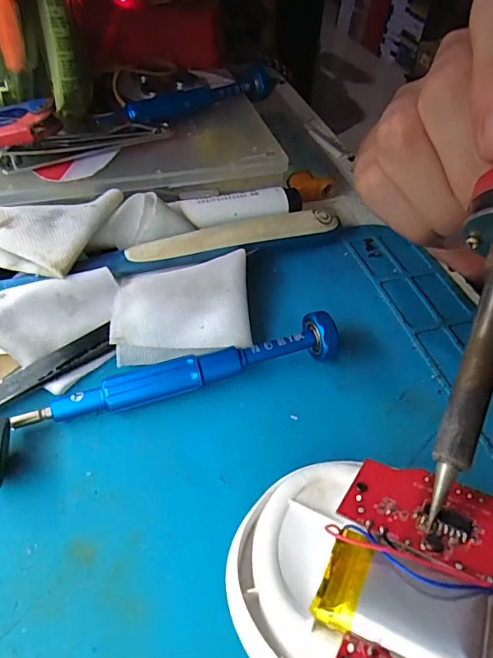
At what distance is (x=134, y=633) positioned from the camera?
0.11 meters

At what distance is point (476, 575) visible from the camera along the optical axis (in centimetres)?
9.4

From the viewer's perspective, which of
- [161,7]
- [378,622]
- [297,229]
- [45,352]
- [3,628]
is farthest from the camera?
[161,7]

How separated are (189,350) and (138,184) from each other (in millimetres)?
75

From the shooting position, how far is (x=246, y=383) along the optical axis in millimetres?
155

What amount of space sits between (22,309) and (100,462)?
0.06 metres

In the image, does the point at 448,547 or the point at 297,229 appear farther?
the point at 297,229

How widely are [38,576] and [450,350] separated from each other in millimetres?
147

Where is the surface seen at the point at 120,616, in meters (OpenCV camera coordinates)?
(-0.030, 0.068, 0.111)

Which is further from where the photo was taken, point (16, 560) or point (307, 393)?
point (307, 393)

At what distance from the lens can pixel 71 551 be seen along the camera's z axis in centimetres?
11.9

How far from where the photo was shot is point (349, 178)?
0.805 feet

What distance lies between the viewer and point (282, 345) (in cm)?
15.3

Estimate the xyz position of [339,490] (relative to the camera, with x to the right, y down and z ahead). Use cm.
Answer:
(2.4, 4.2, 12.2)

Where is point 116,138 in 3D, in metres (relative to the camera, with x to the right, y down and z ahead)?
(-0.055, -0.081, 0.191)

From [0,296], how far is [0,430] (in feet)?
0.16

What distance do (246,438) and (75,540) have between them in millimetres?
54

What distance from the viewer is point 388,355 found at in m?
0.17

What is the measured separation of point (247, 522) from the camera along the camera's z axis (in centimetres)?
11.9

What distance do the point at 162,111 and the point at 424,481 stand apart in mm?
185

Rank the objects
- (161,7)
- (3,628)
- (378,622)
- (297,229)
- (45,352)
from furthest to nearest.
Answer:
1. (161,7)
2. (297,229)
3. (45,352)
4. (3,628)
5. (378,622)

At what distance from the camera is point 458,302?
0.18m
